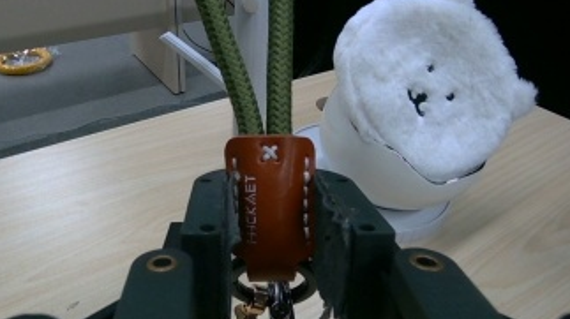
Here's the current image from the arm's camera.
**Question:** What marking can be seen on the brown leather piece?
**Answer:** It has pale lettering running along it, along with light-coloured stitching.

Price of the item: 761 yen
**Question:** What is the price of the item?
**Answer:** The item's price is 761 yen.

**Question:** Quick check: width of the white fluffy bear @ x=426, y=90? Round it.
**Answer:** Roughly 13 cm.

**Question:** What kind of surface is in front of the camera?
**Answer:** It is a light wood-grain tabletop.

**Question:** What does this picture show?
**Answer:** A dark gripper holds a brown leather piece attached to a green cord above a wooden table, with a fluffy white bear-faced object sitting on the right.

